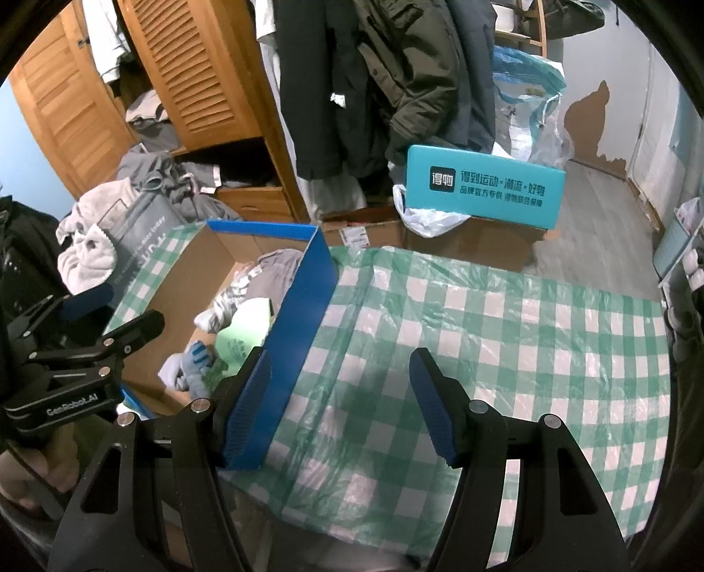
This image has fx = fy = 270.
Q: Tell me the distance from the camera to the surface at (x=468, y=374).
A: Around 0.303m.
Q: Now determine: the surface at (x=468, y=271) or the surface at (x=546, y=247), which is farther from the camera?
A: the surface at (x=546, y=247)
Q: please estimate depth for the surface at (x=144, y=394)
A: Depth: 0.319m.
